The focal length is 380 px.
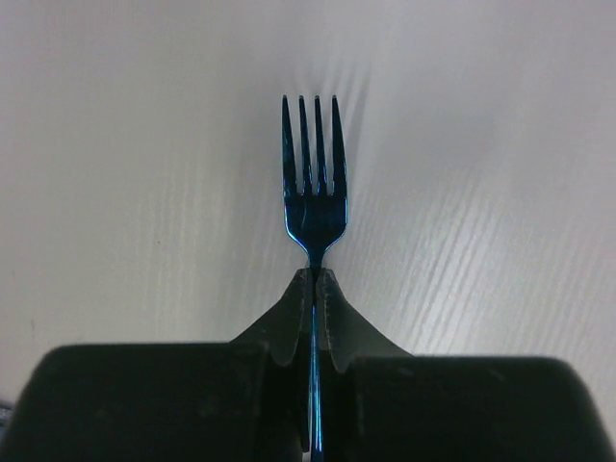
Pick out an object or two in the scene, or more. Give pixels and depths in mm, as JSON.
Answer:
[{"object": "white dinner table", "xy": [134, 154], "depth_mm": 143}, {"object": "blue fork", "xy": [314, 197], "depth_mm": 136}]

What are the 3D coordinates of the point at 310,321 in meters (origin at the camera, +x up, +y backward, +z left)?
(-0.022, -0.093, 0.001)

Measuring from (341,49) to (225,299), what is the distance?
0.107 m

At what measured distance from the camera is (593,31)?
0.127m

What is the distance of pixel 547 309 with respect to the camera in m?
0.155

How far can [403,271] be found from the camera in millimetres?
153

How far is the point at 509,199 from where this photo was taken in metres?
0.143

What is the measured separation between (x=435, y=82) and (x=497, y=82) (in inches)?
0.86

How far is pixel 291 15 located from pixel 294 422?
12.5 centimetres

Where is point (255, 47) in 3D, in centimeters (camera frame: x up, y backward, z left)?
(6.5, -13.1, 2.0)

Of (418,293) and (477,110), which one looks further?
(418,293)

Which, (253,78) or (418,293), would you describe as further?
(418,293)

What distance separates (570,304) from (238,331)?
140 mm

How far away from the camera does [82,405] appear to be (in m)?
0.031

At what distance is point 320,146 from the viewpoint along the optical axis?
5.29 inches

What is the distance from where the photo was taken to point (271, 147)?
140 mm

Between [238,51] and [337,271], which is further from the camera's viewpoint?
[337,271]

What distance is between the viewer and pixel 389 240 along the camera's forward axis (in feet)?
0.489
